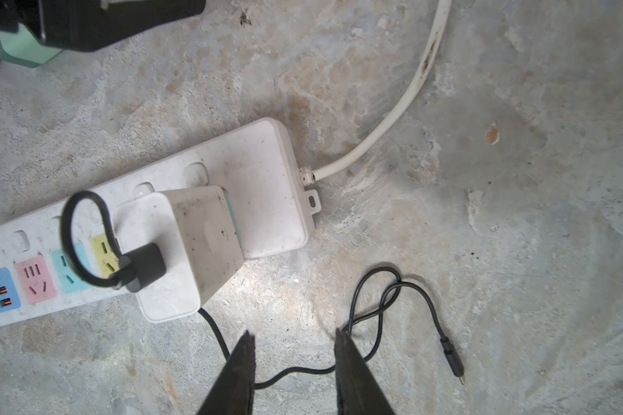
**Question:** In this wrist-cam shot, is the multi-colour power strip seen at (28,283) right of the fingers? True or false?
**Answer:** False

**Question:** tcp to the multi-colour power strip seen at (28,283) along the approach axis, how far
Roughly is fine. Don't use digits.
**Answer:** One hundred one millimetres

